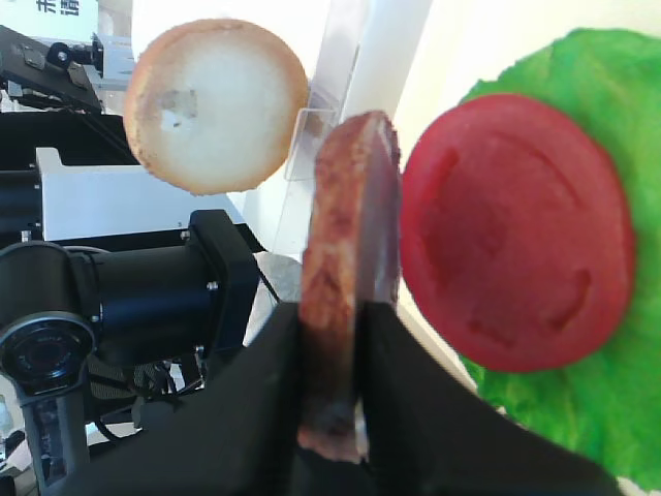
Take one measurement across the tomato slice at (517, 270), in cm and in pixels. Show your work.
Physical span ≈ 8.0 cm
Endpoints: (517, 95), (517, 371)
Span in the image = 371 - 95 = 276 px
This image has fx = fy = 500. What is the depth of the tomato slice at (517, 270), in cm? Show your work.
Depth = focal length × physical span / span in the image = 500 × 8.0 / 276 = 14.5 cm
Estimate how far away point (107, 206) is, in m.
0.89
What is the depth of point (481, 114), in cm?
15.2
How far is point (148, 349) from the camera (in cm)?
41.4
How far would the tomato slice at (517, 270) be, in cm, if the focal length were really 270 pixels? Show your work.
Depth = focal length × physical span / span in the image = 270 × 8.0 / 276 = 7.8 cm
